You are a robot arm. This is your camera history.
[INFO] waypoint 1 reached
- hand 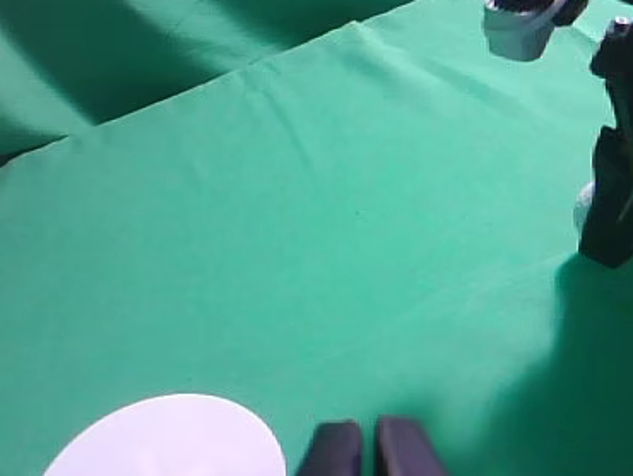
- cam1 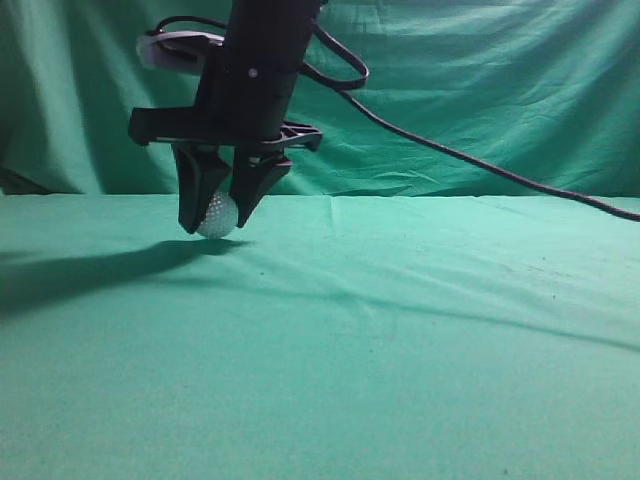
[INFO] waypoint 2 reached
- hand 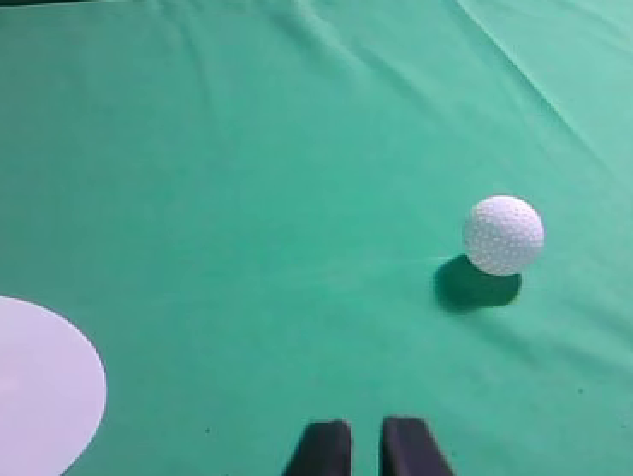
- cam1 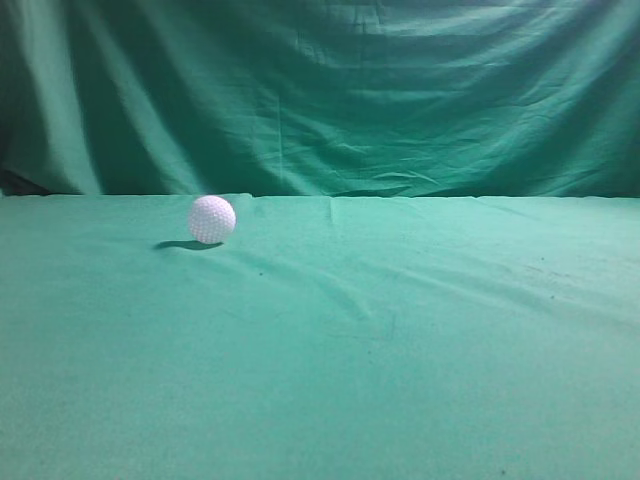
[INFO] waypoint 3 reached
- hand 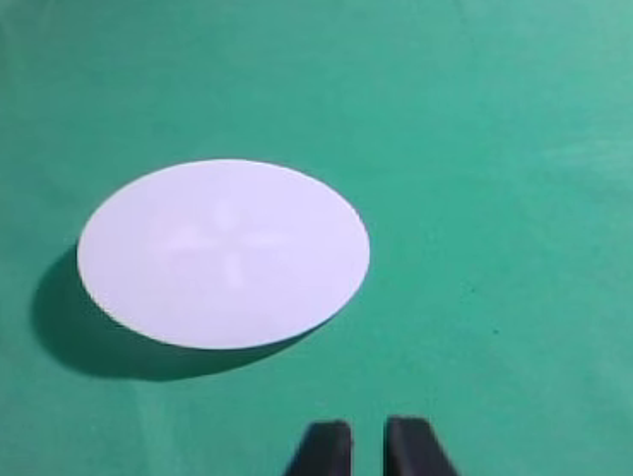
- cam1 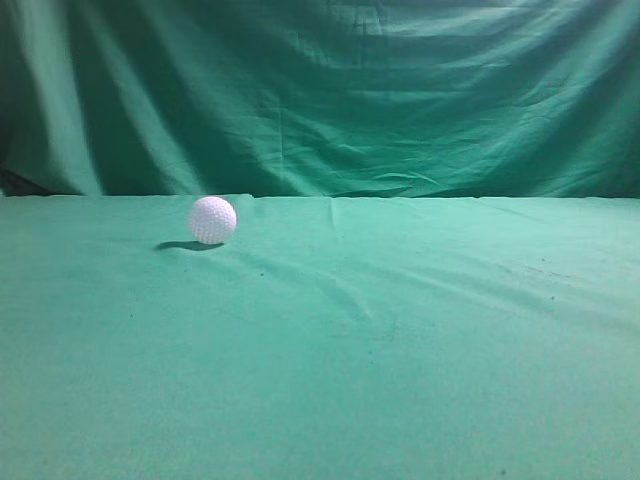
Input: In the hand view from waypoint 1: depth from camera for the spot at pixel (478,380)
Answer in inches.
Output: Close to 15.5 in.
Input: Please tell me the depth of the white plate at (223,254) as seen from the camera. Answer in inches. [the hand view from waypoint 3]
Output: Somewhere near 13.7 in.
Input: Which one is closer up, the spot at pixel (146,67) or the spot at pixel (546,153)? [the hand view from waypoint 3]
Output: The nearer one is the spot at pixel (546,153).
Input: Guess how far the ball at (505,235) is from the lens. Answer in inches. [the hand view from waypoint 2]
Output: 15.4 in, roughly.
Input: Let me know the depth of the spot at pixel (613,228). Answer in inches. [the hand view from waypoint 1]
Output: Looks like 15.5 in.
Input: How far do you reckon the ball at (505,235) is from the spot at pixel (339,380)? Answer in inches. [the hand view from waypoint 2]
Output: I'd say 4.1 in.
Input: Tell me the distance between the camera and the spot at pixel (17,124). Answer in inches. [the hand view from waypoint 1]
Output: 27.7 in.
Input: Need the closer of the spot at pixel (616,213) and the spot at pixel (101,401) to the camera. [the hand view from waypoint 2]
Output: It looks like the spot at pixel (101,401) is nearer.
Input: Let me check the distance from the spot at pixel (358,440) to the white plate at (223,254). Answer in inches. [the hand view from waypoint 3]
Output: approx 4.3 in
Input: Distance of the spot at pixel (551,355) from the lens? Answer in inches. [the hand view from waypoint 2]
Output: The depth is 14.8 in.
